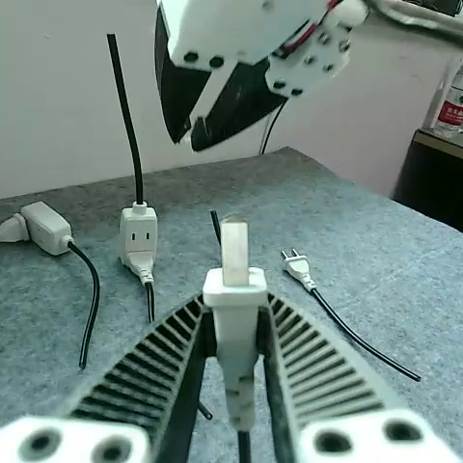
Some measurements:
**Please work out how wide the white plug at (x=139, y=219) is.**
About 30 mm.

**Can u tell how long the white plug at (x=139, y=219) is**
About 59 mm.

